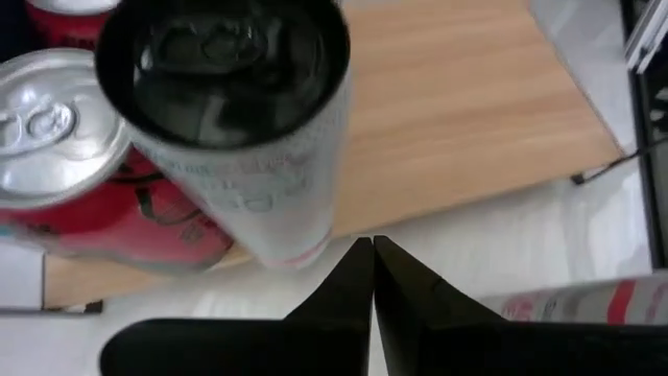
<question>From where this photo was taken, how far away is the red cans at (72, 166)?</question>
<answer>around 97 millimetres</answer>
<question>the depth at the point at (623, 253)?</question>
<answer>around 271 millimetres</answer>
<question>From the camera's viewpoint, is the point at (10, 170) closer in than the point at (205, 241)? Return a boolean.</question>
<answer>true</answer>
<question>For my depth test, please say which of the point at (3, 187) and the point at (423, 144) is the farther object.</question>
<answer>the point at (423, 144)</answer>
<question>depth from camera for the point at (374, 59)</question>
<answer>around 269 millimetres</answer>
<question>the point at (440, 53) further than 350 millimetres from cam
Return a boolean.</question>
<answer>false</answer>
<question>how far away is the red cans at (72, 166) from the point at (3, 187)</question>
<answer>around 18 millimetres</answer>
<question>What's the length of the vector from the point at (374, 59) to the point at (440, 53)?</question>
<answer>around 56 millimetres</answer>
